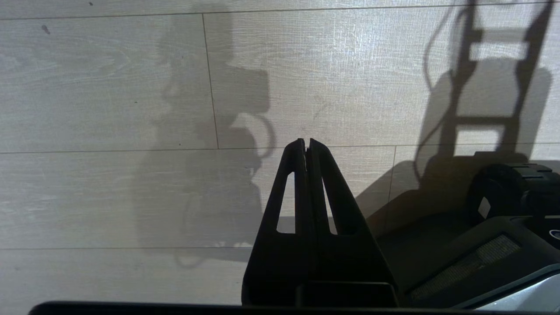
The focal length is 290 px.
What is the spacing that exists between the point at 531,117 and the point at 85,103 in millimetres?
682

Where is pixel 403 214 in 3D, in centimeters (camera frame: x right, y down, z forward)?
(21.5, 9.5, 50.0)

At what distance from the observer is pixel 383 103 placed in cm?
42.5

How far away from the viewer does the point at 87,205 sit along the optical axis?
1.656ft

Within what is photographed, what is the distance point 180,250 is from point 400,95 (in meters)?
0.472

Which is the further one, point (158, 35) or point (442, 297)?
point (158, 35)

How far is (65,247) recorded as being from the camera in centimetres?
54.3

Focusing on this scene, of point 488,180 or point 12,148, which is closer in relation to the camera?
point 488,180

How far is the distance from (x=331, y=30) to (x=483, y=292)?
13.56 inches

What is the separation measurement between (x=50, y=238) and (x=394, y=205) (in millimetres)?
642

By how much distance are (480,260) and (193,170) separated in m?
0.403

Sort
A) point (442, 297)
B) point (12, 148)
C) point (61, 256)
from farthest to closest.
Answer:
point (61, 256)
point (12, 148)
point (442, 297)

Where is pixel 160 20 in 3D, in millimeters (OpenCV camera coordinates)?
(-166, -190, 386)

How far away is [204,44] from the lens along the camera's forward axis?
0.397m

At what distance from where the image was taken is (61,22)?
38.9 cm

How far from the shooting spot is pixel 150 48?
40.0 cm

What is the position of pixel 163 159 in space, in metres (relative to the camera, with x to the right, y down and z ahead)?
(-0.194, 0.000, 0.466)

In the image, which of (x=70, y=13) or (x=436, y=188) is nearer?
(x=70, y=13)

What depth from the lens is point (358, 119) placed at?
0.435 meters

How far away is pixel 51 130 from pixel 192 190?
240 millimetres

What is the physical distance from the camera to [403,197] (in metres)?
0.487

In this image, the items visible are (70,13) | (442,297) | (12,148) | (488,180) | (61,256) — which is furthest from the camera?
(61,256)

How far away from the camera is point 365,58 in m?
0.401
